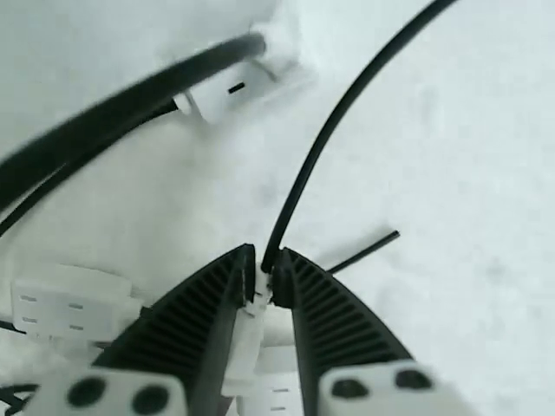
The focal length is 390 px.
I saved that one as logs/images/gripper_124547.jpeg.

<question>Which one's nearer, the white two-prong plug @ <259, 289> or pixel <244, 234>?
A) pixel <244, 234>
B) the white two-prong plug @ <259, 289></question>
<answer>B</answer>
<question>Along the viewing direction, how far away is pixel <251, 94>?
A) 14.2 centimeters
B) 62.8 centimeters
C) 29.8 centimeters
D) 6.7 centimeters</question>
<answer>A</answer>
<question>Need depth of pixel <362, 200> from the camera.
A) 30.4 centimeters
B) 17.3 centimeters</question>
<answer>B</answer>
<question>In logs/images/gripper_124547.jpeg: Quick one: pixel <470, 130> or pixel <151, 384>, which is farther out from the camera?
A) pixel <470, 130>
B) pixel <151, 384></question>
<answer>A</answer>
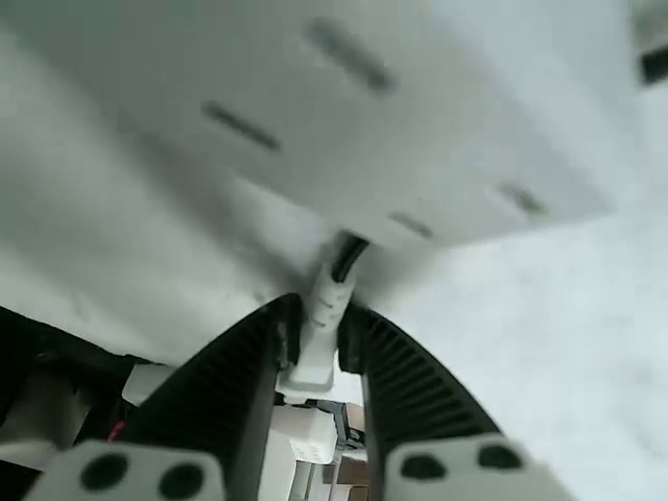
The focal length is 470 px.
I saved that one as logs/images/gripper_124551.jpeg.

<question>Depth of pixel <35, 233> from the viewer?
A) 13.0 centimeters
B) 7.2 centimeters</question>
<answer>A</answer>
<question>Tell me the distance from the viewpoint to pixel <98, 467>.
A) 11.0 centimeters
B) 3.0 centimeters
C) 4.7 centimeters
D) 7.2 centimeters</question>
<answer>D</answer>
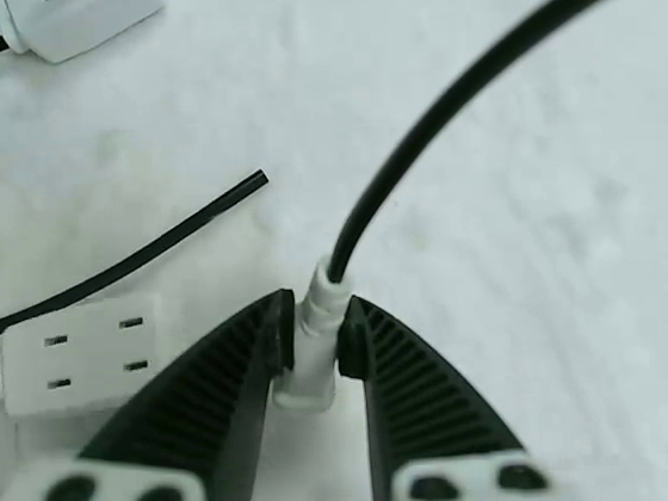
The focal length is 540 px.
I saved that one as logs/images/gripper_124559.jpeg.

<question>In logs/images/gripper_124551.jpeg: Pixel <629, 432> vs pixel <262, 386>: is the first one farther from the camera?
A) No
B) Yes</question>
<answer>B</answer>
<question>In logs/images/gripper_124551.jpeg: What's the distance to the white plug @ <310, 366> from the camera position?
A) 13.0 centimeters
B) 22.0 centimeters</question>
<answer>A</answer>
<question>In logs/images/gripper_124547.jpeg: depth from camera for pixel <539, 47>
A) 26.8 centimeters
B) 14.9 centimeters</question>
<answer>B</answer>
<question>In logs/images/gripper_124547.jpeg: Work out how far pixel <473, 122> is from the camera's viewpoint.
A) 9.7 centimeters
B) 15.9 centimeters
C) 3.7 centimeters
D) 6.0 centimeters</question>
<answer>B</answer>
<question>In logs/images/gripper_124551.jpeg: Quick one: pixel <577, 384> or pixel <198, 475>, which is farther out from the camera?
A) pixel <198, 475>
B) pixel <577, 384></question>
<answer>B</answer>
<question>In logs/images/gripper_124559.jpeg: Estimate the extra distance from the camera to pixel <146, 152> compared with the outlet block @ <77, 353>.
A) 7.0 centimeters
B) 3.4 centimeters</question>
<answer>B</answer>
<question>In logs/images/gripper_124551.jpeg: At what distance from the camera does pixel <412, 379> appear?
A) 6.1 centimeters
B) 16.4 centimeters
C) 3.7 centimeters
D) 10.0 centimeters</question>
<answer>D</answer>
